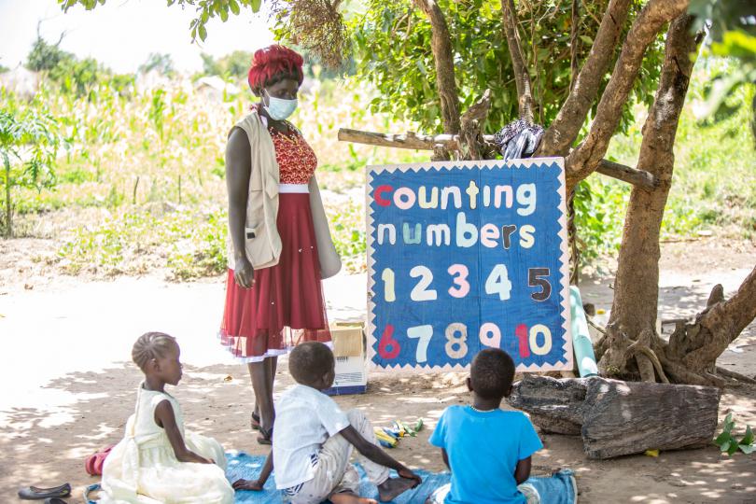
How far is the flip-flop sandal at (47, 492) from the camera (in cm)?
365.8
